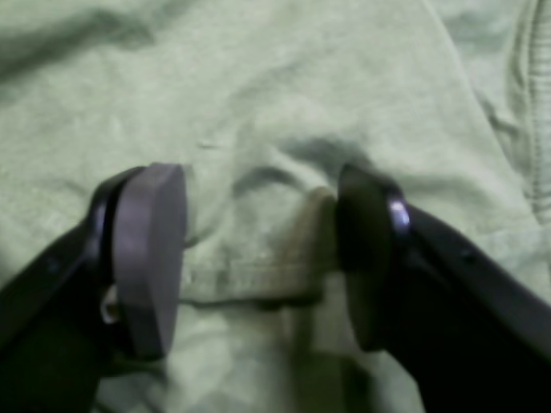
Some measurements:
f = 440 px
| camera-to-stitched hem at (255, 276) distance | 11.0 cm |
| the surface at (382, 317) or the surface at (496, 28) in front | the surface at (382, 317) |
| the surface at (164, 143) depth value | 11.7 cm |
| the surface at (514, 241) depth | 12.2 cm |
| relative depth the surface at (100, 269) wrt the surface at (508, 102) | -5.0 cm |
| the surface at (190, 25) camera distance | 12.4 cm |
